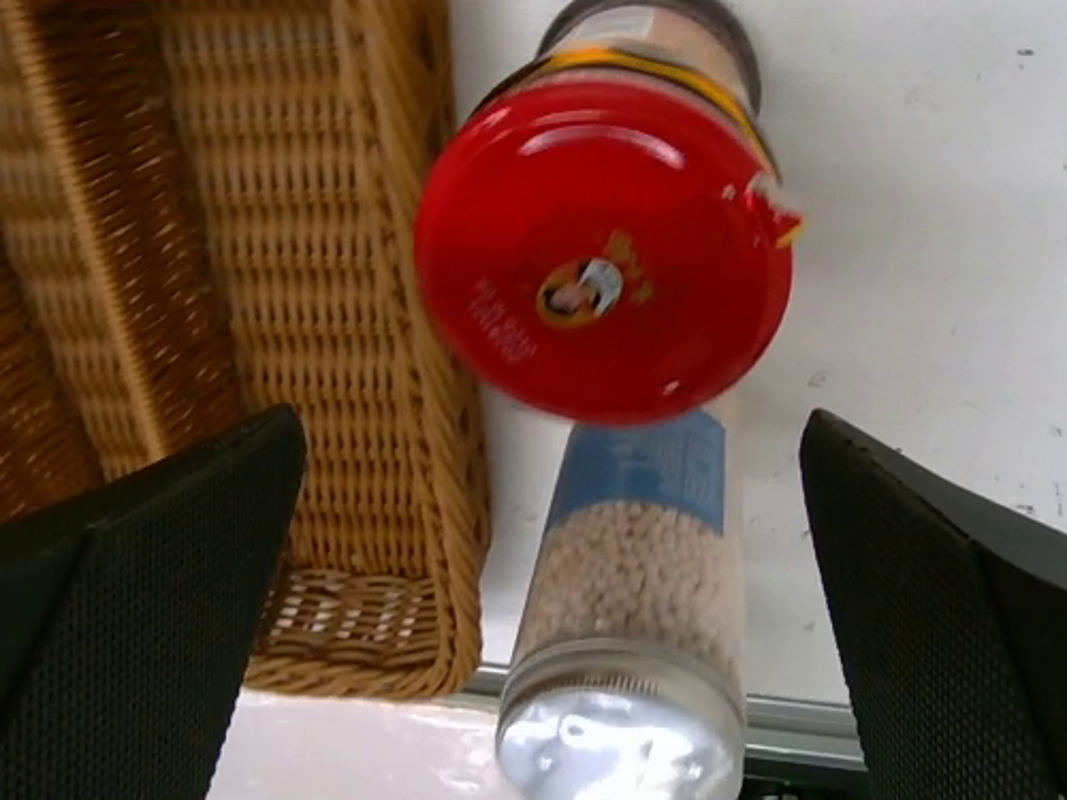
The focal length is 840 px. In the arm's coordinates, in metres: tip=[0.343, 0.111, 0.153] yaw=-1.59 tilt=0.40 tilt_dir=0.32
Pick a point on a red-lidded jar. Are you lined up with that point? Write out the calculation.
Red-lidded jar: pixel (607, 227)
Going straight down, the gripper lands at: (556, 401)
Error right in the image ≈ 0.009 m
Error up in the image ≈ 0.036 m
Image right, in the arm's axes = (cos(yaw), sin(yaw)) = (cos(-1.59), sin(-1.59)) = (-0.019, -1.000)
Image up, in the arm's axes = (-sin(yaw), cos(yaw)) = (1.000, -0.019)
Move = error right · image right + error up · image up = 0.009 · (-0.019, -1.000) + 0.036 · (1.000, -0.019) = (0.036, -0.010) m
Goal = tip + move = (0.343, 0.111) + (0.036, -0.010) = (0.379, 0.101) m
Length of the move = √(0.036² + (-0.010)²) = 0.037 m
Lined up (within 0.02 m)? 0.037 ≥ 0.02, so no
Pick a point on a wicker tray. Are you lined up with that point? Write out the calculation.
Wicker tray: pixel (193, 84)
Going straight down, the gripper lands at: (556, 401)
Error right in the image ≈ -0.143 m
Error up in the image ≈ 0.025 m
Image right, in the arm's axes = (cos(yaw), sin(yaw)) = (cos(-1.59), sin(-1.59)) = (-0.019, -1.000)
Image up, in the arm's axes = (-sin(yaw), cos(yaw)) = (1.000, -0.019)
Move = error right · image right + error up · image up = -0.143 · (-0.019, -1.000) + 0.025 · (1.000, -0.019) = (0.028, 0.143) m
Goal = tip + move = (0.343, 0.111) + (0.028, 0.143) = (0.371, 0.254) m
Length of the move = √(0.028² + 0.143²) = 0.146 m
Lined up (within 0.02 m)? 0.146 ≥ 0.02, so no
